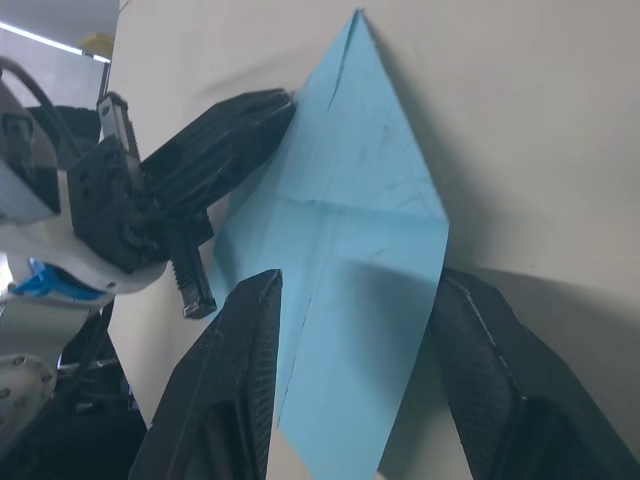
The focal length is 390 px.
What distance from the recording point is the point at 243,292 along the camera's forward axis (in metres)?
0.081

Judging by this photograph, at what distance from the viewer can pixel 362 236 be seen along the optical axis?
109 mm

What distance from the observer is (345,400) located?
108mm

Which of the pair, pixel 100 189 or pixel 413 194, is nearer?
pixel 413 194

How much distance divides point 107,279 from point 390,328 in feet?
0.437

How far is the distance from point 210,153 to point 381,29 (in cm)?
7.7

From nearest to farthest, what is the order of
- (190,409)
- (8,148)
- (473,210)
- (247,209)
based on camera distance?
(190,409)
(473,210)
(8,148)
(247,209)

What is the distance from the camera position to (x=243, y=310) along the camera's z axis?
75mm

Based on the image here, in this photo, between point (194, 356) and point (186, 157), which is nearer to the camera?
point (194, 356)

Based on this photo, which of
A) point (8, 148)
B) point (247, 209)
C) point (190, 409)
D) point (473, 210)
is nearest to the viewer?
point (190, 409)

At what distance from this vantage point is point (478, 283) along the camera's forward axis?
2.96 inches

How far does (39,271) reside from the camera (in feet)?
0.578

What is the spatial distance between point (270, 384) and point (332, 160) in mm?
78

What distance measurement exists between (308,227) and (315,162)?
0.077ft

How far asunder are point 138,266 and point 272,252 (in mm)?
65

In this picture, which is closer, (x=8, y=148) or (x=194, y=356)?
(x=194, y=356)

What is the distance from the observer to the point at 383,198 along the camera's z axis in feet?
0.336

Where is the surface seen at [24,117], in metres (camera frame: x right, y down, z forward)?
(-0.112, -0.045, 0.146)

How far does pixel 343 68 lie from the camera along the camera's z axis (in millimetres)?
129

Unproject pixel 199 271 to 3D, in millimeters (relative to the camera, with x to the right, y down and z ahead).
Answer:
(-52, 15, 167)

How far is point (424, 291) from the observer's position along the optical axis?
0.089m

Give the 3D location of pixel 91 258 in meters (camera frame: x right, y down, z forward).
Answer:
(-0.095, 0.009, 0.160)

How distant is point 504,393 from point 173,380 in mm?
52
